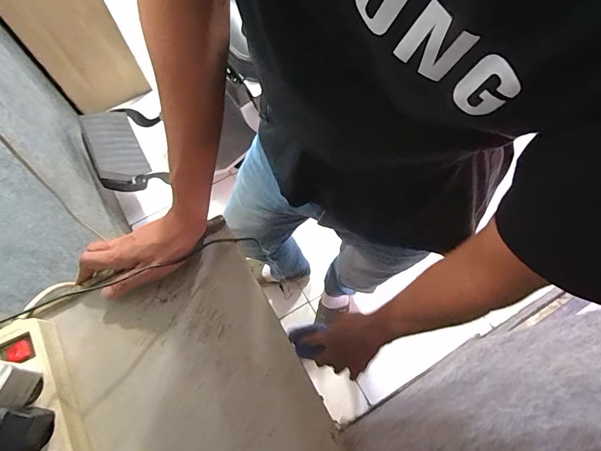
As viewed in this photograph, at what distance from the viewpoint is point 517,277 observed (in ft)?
1.056

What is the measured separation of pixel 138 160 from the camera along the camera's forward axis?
1.267 meters

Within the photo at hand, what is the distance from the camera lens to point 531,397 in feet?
1.696

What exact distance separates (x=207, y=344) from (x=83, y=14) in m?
1.350

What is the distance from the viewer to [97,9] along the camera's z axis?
1.352 meters

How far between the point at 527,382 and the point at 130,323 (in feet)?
1.897

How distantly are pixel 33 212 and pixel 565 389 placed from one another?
0.916m

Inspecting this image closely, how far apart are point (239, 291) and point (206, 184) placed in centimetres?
13.8

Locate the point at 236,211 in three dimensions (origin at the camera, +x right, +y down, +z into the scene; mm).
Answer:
(-131, -28, 813)

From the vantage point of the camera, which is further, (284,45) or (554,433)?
(554,433)

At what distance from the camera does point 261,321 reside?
1.548 ft

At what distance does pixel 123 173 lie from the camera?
48.79 inches

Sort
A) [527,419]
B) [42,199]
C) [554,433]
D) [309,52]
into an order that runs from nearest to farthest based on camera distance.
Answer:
1. [309,52]
2. [554,433]
3. [527,419]
4. [42,199]

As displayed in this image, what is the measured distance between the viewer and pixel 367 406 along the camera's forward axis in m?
1.244

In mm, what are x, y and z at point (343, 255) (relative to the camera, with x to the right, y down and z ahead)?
(95, 64, 835)

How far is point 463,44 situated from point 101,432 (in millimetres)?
494

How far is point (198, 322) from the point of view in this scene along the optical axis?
1.559 feet

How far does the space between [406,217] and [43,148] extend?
0.945 m

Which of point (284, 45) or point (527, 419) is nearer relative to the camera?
point (284, 45)

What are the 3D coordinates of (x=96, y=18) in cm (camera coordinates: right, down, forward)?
(-69.5, -70.7, 136.2)

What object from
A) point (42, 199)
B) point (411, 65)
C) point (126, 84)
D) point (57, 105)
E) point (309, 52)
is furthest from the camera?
point (126, 84)

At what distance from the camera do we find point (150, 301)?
0.483 meters
